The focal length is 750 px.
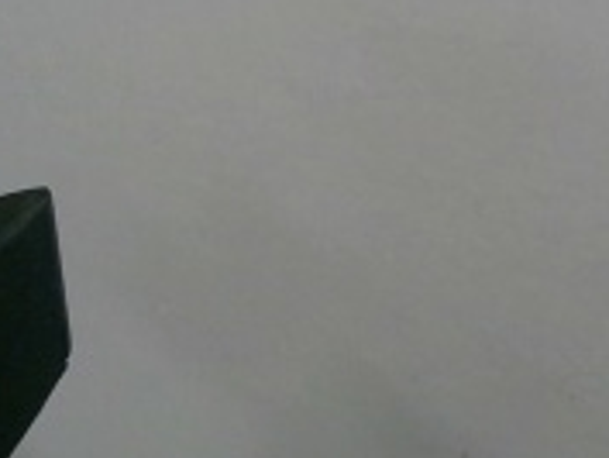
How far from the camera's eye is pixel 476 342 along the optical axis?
17.5cm

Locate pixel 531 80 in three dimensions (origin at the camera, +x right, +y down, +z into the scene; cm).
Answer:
(6.5, -4.2, 20.8)

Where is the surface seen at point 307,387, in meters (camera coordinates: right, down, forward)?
(0.001, 0.036, 0.174)

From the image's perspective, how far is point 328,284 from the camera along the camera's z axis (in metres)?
0.19

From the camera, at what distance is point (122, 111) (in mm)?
216

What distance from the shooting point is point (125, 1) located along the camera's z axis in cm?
23.6

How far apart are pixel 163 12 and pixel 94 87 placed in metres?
0.03

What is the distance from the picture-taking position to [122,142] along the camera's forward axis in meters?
0.21

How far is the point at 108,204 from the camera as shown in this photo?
20.2 cm

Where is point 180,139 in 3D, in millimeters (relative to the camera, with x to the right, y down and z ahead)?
(-34, -25, 210)

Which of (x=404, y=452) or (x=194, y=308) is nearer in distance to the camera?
(x=404, y=452)

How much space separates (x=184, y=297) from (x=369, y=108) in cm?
7.3

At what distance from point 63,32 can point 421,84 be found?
11.1cm

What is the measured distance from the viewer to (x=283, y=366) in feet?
0.58

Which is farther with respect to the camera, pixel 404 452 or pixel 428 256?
pixel 428 256

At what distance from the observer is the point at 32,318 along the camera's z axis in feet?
0.28

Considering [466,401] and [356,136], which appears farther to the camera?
[356,136]

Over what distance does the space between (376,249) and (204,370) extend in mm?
51

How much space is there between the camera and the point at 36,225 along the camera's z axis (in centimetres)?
8.6

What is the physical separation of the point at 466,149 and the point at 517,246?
3.1cm

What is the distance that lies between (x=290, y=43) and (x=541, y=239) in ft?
0.31
